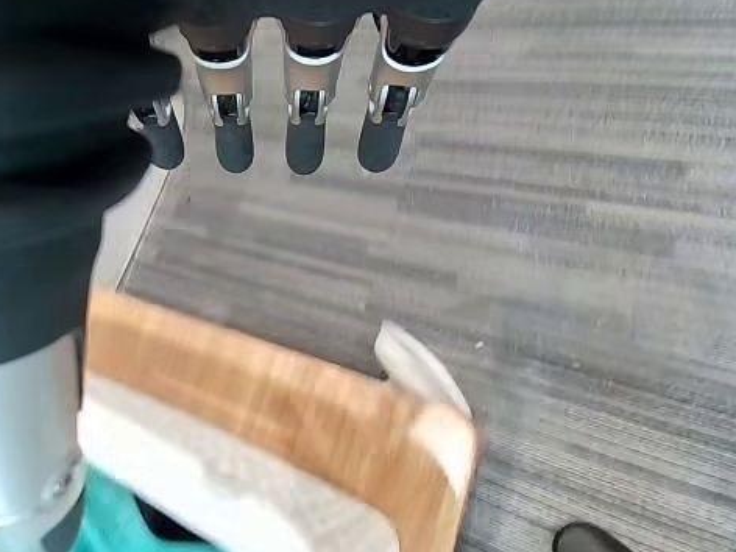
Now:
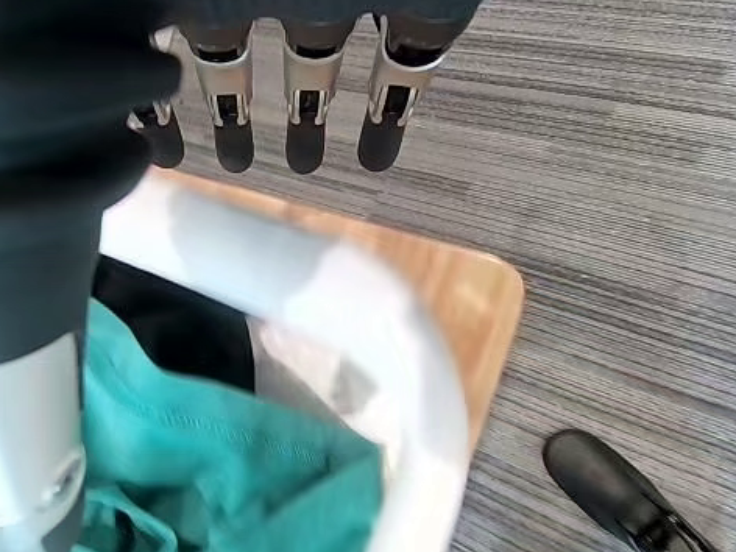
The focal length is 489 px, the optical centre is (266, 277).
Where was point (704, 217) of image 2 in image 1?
[684, 307]
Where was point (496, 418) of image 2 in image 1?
[505, 511]
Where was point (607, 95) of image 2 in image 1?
[580, 194]
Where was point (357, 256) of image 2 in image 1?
moved
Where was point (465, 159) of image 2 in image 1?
[453, 254]
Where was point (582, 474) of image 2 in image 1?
out of view
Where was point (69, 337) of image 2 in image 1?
on the gripper
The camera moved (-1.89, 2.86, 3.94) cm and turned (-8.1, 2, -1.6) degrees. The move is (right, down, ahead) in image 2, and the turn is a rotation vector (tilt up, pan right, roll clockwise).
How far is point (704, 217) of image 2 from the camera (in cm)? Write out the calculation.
In image 1: (684, 307)
Lens distortion: small
With the camera's turn undone = (684, 307) rotated by (8.1, -2, 1.6) degrees = (655, 249)
Parallax in x = 655 - 704 = -49 px
Pixels from centre = 655 - 266 = 389 px
Depth = (focal length * move right - pixels from centre * move ahead) / parallax = (489 * (-1.89) - 389 * 3.94) / (-49) = (-924.21 - 1532.66) / (-49) = -2456.87 / (-49) = 50.1 cm
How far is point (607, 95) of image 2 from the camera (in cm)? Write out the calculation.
In image 1: (580, 194)
Lens distortion: small
With the camera's turn undone = (580, 194) rotated by (8.1, -2, 1.6) degrees = (569, 132)
Parallax in x = 569 - 607 = -38 px
Pixels from centre = 569 - 266 = 303 px
Depth = (focal length * move right - pixels from centre * move ahead) / parallax = (489 * (-1.89) - 303 * 3.94) / (-38) = (-924.21 - 1193.82) / (-38) = -2118.03 / (-38) = 55.7 cm
